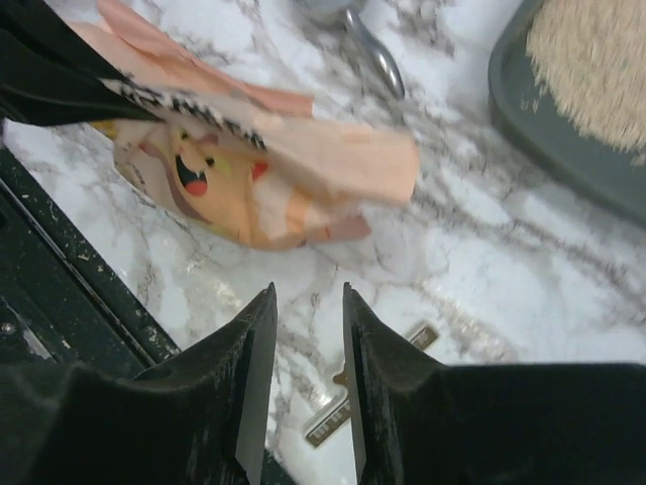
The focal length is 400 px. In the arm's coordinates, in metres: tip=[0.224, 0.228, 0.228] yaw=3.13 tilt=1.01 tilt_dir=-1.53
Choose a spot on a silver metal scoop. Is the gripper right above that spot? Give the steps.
Silver metal scoop: at (378, 56)
Going straight down, the gripper lands at: (338, 297)
Gap right in the picture ≈ 0.040 m
Gap up in the picture ≈ 0.200 m
Picture right, in the arm's axes = (cos(yaw), sin(yaw)) = (cos(3.13), sin(3.13)) = (-1.000, 0.012)
Picture up, in the arm's axes = (-sin(yaw), cos(yaw)) = (-0.012, -1.000)
Move = gap right × picture right + gap up × picture up = 0.040 × (-1.000, 0.012) + 0.200 × (-0.012, -1.000) = (-0.042, -0.200) m
Target = tip + move = (0.224, 0.228) + (-0.042, -0.200) = (0.182, 0.028) m
Length of the move = √((-0.042)² + (-0.200)²) = 0.204 m
Lined up (within 0.02 m)? 0.204 ≥ 0.02, so no
